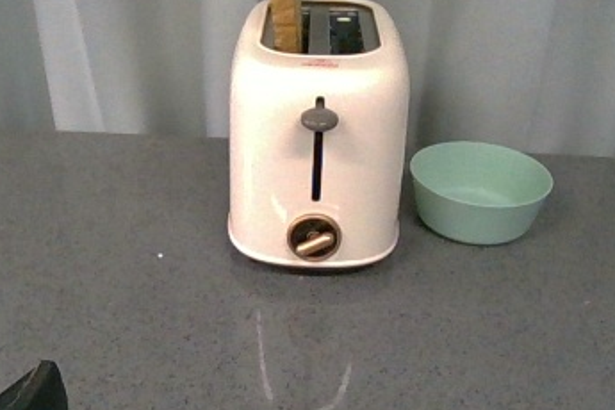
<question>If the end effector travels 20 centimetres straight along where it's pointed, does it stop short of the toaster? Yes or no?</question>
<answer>Yes</answer>
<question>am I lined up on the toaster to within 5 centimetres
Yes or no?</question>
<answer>No</answer>
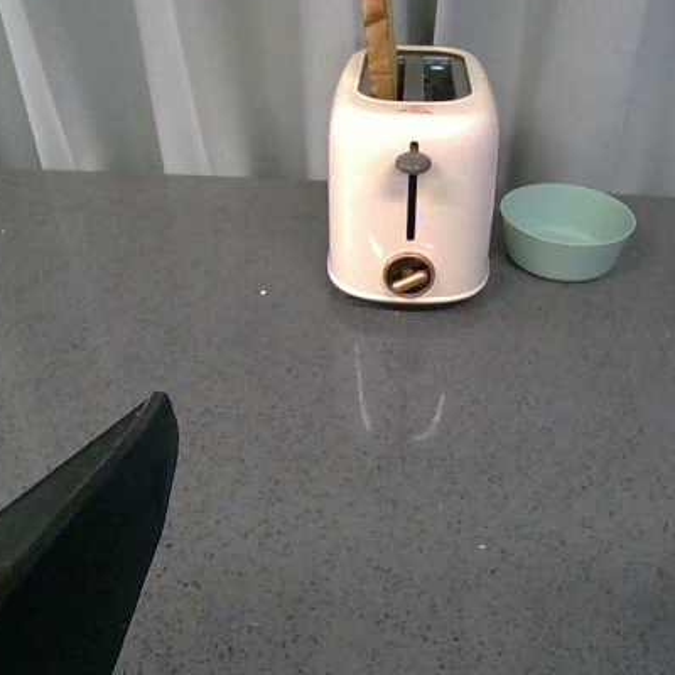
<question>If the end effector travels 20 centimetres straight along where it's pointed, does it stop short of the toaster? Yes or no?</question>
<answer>Yes</answer>
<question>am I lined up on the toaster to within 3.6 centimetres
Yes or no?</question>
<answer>No</answer>
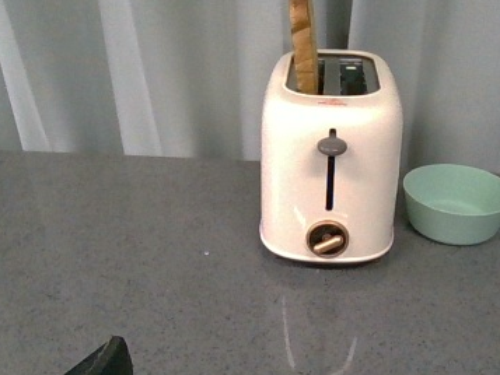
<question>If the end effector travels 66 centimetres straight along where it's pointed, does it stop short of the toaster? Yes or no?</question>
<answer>No</answer>
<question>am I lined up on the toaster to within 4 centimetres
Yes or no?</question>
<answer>No</answer>
